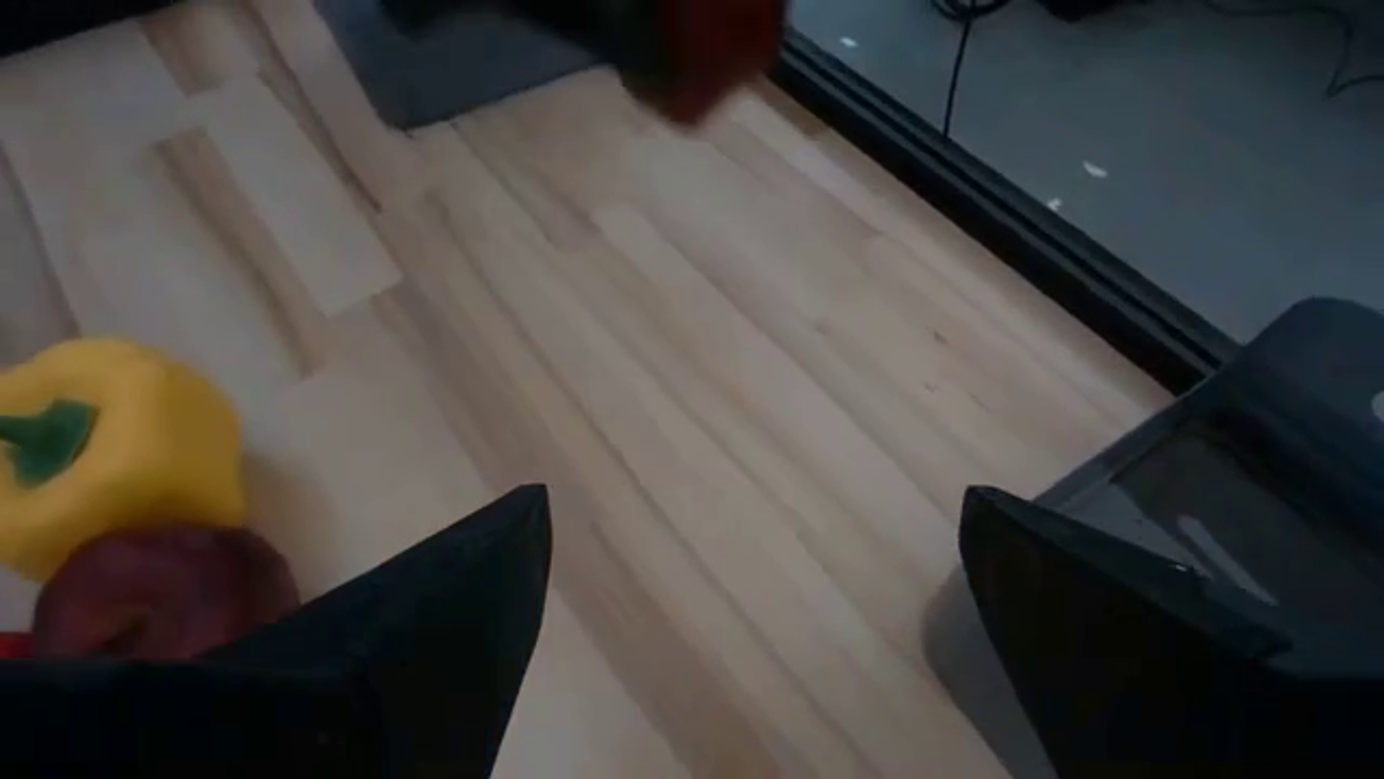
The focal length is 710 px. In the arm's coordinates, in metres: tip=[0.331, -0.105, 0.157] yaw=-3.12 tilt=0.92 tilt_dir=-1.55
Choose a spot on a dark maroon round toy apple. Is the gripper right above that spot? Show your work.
Dark maroon round toy apple: pixel (161, 591)
Going straight down, the gripper lands at: (729, 694)
Gap right in the image ≈ -0.165 m
Gap up in the image ≈ 0.015 m
Image right, in the arm's axes = (cos(yaw), sin(yaw)) = (cos(-3.12), sin(-3.12)) = (-1.000, -0.022)
Image up, in the arm's axes = (-sin(yaw), cos(yaw)) = (0.022, -1.000)
Move = gap right · image right + gap up · image up = -0.165 · (-1.000, -0.022) + 0.015 · (0.022, -1.000) = (0.165, -0.011) m
Target = tip + move = (0.331, -0.105) + (0.165, -0.011) = (0.496, -0.116) m
Length of the move = √(0.165² + (-0.011)²) = 0.165 m
Lined up (within 0.02 m)? 0.165 ≥ 0.02, so no
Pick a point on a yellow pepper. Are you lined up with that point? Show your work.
Yellow pepper: pixel (117, 423)
Going straight down, the gripper lands at: (729, 694)
Gap right in the image ≈ -0.196 m
Gap up in the image ≈ 0.066 m
Image right, in the arm's axes = (cos(yaw), sin(yaw)) = (cos(-3.12), sin(-3.12)) = (-1.000, -0.022)
Image up, in the arm's axes = (-sin(yaw), cos(yaw)) = (0.022, -1.000)
Move = gap right · image right + gap up · image up = -0.196 · (-1.000, -0.022) + 0.066 · (0.022, -1.000) = (0.197, -0.062) m
Target = tip + move = (0.331, -0.105) + (0.197, -0.062) = (0.528, -0.167) m
Length of the move = √(0.197² + (-0.062)²) = 0.207 m
Lined up (within 0.02 m)? 0.207 ≥ 0.02, so no
